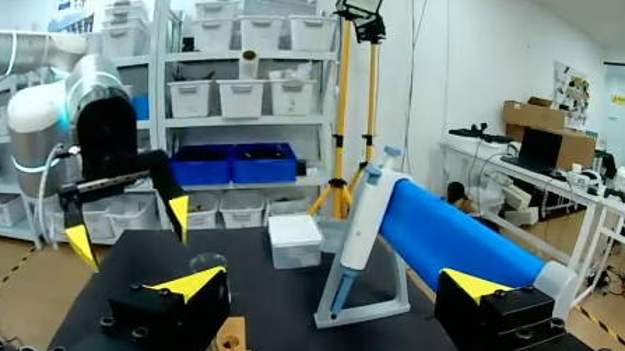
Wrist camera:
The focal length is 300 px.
Does the pale box at <297, 241> fit in 50 mm of space side to side?
No.
Now determine: the pale box at <297, 241> or the pipette at <360, 221>, which is farther from the camera? Tell me briefly.
the pale box
